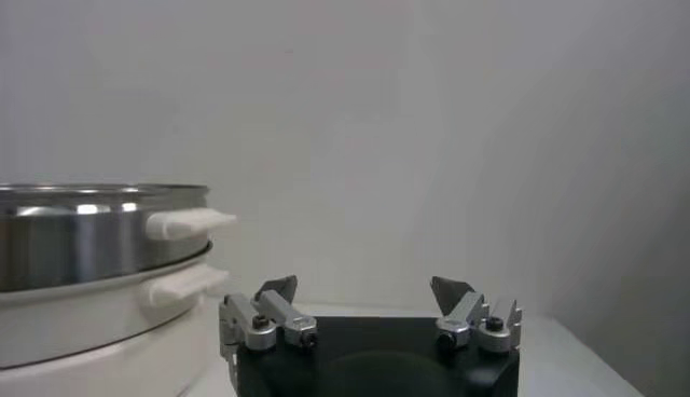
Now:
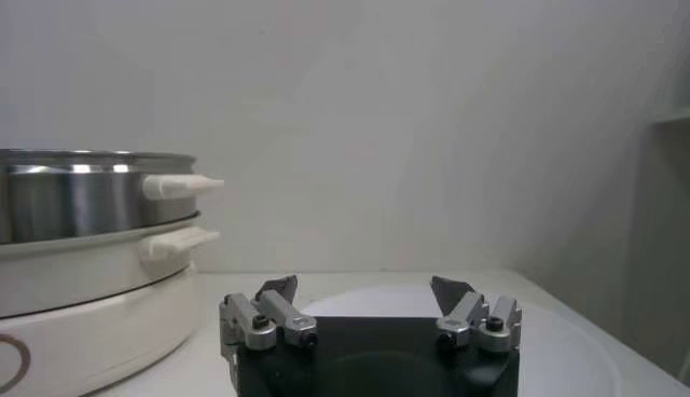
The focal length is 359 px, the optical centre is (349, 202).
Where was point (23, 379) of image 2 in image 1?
out of view
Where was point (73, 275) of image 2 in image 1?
[68, 323]
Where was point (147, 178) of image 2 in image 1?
[150, 218]
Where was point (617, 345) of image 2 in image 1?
out of view
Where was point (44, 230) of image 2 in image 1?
[41, 275]
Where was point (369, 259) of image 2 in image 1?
[389, 299]
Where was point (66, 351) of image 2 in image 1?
out of view
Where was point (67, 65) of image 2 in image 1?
[103, 84]
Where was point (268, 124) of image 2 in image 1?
[294, 151]
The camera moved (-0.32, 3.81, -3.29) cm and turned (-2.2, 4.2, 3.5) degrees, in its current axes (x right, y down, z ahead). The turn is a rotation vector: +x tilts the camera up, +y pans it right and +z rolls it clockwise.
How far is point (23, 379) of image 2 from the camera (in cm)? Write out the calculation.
Same point in image 1: out of view, so can't triangulate
Depth by eye ≈ 29.0 cm
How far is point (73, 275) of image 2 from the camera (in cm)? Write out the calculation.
Same point in image 1: (68, 323)
Lens distortion: small
With the camera's turn undone = (68, 323) rotated by (2.2, -4.2, -3.5) degrees = (35, 333)
Shift in y = 333 − 275 = 58 px
Pixels from centre = 333 − 202 = 131 px
Depth = (focal length × move down − pixels from centre × move ahead) / shift = (359 × 3.81 − 131 × (-3.29)) / 58 = (1367.79 − (-430.99)) / 58 = 1798.78 / 58 = 31.0 cm
